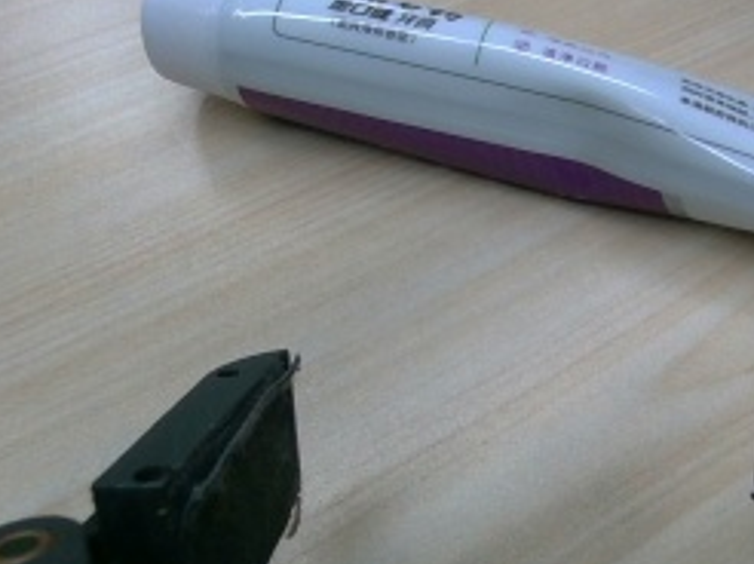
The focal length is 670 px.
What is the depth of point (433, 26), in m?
0.143
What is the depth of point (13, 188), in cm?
15.4
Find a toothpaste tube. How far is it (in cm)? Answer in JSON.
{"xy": [519, 105], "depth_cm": 14.3}
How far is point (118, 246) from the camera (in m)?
0.147
